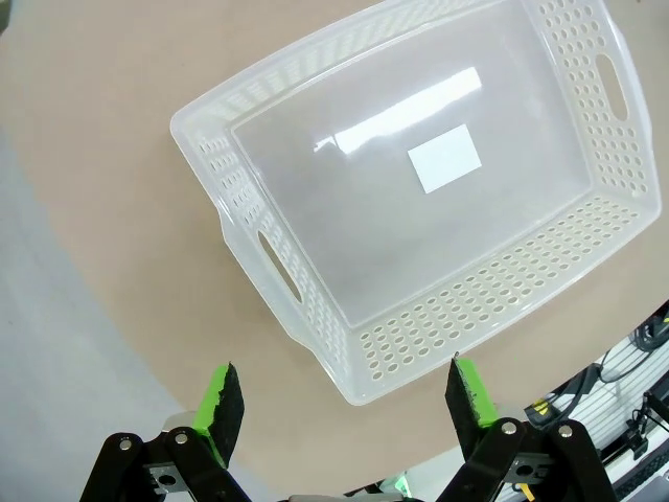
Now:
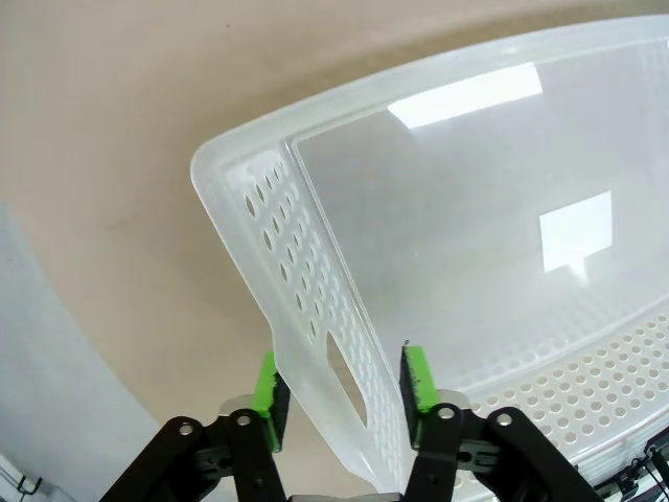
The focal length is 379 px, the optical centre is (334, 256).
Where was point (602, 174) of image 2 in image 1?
[453, 113]
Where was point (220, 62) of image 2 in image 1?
[183, 88]
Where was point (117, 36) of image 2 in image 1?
[118, 80]
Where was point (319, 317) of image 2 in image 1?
[252, 219]
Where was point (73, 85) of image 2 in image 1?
[90, 114]
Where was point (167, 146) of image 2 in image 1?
[155, 145]
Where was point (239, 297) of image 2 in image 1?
[210, 244]
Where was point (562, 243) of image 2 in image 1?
[435, 169]
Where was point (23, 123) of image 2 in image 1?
[54, 144]
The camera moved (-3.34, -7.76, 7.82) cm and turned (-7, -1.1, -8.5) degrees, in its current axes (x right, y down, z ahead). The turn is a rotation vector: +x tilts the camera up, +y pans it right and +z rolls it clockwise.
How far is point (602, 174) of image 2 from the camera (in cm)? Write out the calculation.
Match in image 1: (453, 113)
Lens distortion: too large to triangulate
Estimated depth ≈ 16.2 cm
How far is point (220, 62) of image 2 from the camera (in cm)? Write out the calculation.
Match in image 1: (183, 88)
Lens distortion: too large to triangulate
Estimated depth ≈ 14.2 cm
